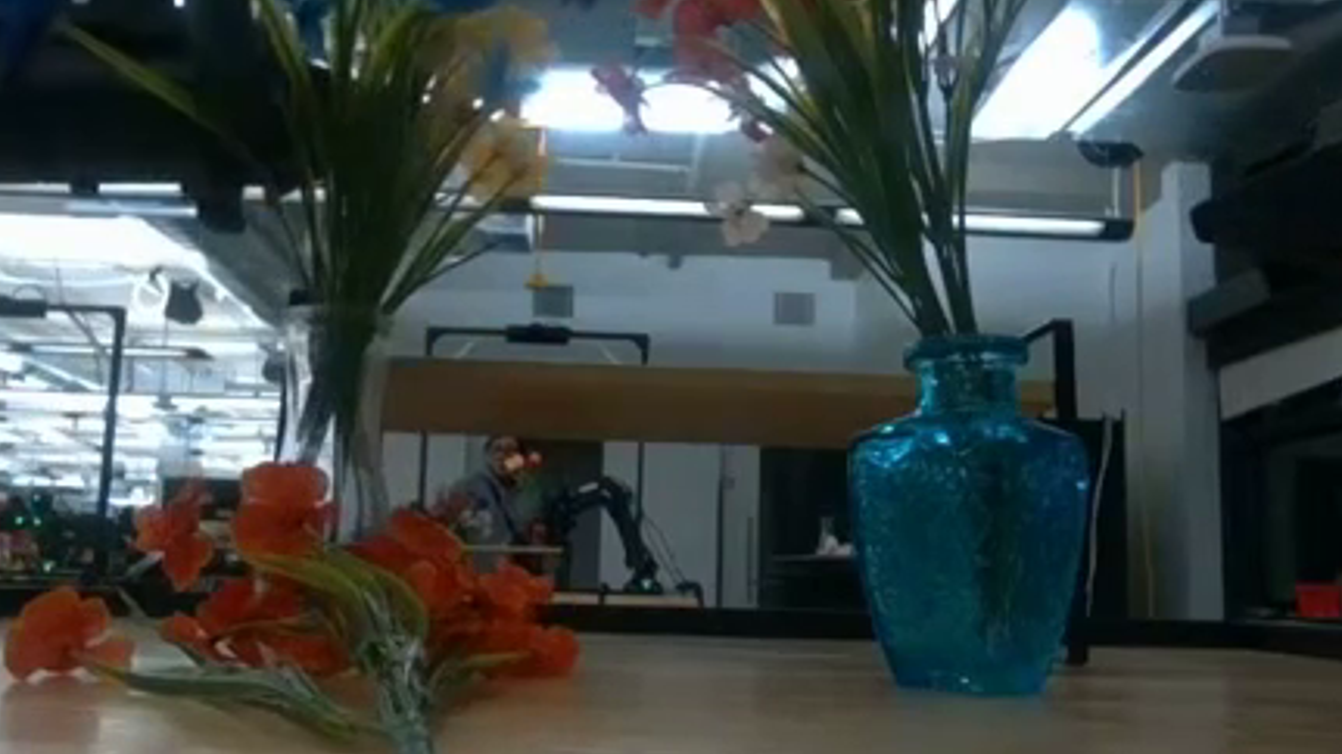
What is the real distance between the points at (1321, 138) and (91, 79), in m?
0.43
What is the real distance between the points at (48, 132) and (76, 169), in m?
0.02
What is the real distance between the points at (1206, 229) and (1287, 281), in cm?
12.4
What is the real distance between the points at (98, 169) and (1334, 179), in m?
0.42
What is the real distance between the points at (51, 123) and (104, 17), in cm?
4.6
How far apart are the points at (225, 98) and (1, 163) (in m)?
0.11
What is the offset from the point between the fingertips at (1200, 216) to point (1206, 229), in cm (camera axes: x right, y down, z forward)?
0.0, 0.5, -0.3
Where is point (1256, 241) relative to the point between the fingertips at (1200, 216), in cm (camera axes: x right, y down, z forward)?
1.8, 0.7, 0.2
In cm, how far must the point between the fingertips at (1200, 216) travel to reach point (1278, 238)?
2.2
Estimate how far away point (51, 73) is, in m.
0.38
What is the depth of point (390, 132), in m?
0.44
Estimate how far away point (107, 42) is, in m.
0.39
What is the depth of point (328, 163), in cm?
44.5
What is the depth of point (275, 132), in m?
0.40
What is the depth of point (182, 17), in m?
0.34
